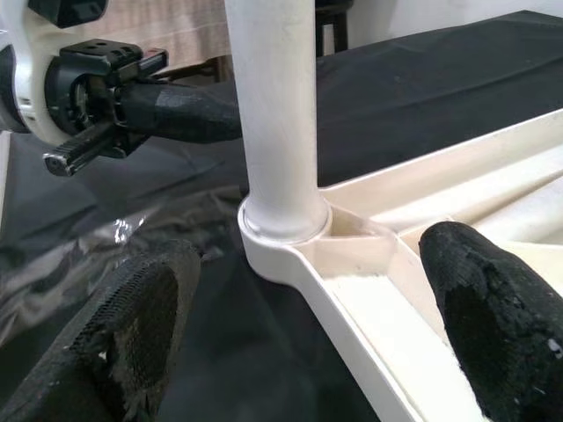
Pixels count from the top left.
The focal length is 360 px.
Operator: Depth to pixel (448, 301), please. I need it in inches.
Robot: 3.2
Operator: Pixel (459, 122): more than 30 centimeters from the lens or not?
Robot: yep
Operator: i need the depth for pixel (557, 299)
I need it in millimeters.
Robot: 63
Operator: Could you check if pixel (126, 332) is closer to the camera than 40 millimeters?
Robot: nope
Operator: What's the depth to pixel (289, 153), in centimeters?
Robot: 20.4
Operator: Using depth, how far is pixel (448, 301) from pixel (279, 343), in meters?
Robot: 0.152
